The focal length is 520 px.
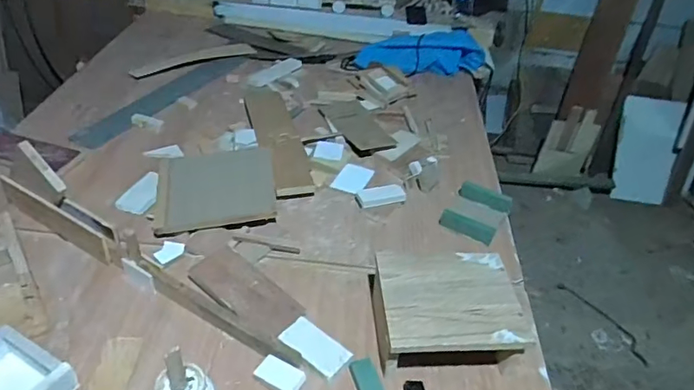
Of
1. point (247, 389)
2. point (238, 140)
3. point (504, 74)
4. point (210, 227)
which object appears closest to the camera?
point (247, 389)

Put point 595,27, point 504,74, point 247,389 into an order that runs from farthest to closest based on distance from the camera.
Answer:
point 504,74 → point 595,27 → point 247,389

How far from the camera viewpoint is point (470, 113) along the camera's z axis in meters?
1.478

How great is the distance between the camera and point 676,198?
225.9 cm

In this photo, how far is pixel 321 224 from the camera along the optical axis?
3.570 ft

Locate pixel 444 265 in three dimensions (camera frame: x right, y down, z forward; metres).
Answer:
(0.165, 0.120, 0.874)

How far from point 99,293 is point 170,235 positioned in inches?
6.68

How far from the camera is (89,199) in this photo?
1087 mm

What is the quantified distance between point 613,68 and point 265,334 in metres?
2.130

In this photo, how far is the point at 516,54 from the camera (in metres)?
2.437

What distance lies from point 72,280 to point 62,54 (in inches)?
73.76

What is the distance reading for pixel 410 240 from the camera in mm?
1073

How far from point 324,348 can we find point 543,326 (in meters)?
1.267

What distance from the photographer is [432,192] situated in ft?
3.911

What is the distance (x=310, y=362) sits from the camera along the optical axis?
0.821 m

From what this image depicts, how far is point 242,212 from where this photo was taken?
41.05 inches

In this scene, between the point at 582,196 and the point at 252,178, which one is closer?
the point at 252,178

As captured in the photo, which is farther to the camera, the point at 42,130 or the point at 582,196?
the point at 582,196

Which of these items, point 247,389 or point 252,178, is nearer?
point 247,389

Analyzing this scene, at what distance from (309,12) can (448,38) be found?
0.534m

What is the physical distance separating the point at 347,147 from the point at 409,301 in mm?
561

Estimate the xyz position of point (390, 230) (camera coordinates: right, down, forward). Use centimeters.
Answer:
(9.2, 7.4, 108.8)

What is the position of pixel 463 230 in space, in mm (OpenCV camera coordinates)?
(250, 77, 1106)
